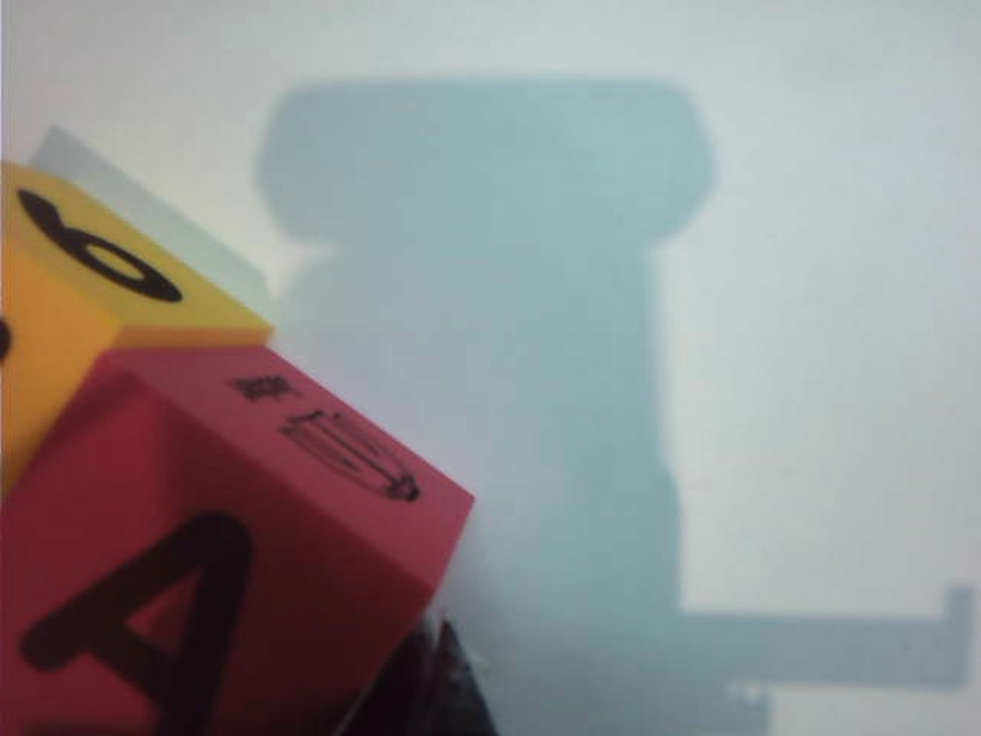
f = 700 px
> Is moving up or moving down in the wrist cam view what aims the gripper at the yellow block at (89, 287)?
The answer is up.
> From the tips of the fingers, how far is it to the pink-red block at (226, 548)?
That's about 0.031 m.
> What's the approach-axis offset to the yellow block at (89, 287) from the fingertips?
Still 0.018 m.
> Left of the end effector or right of it, where's the yellow block at (89, 287)?
Going by the photo, left.
